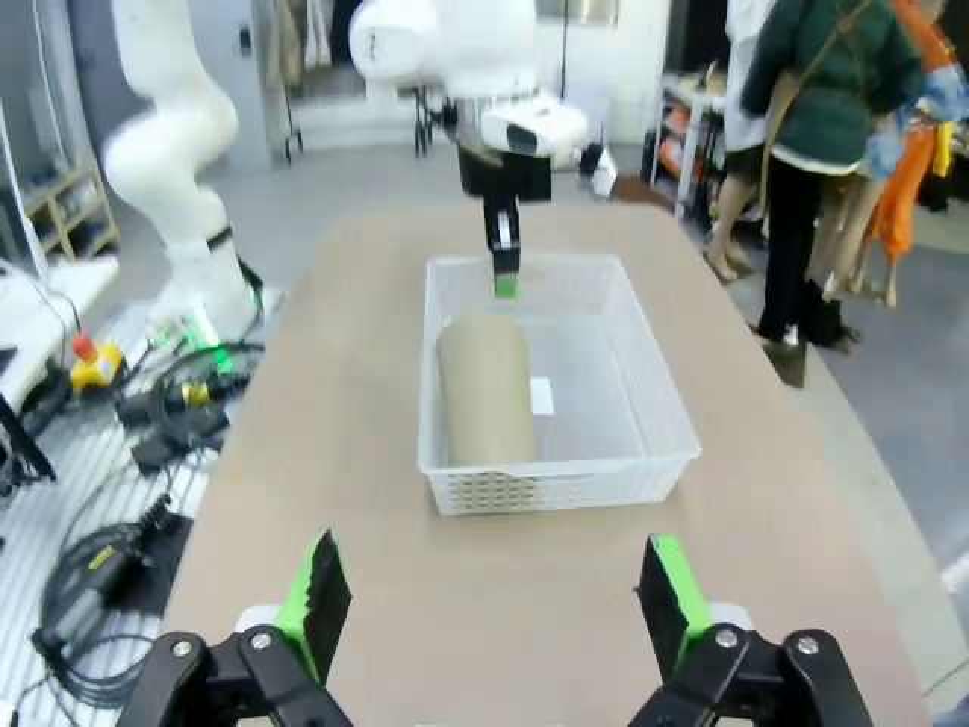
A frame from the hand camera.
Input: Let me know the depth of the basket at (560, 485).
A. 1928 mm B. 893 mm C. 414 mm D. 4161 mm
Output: C.
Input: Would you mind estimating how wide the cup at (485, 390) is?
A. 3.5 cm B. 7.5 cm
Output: B.
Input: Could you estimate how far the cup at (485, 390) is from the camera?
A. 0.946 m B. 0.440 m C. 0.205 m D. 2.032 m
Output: B.
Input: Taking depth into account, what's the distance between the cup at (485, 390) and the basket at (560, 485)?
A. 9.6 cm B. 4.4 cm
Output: A.
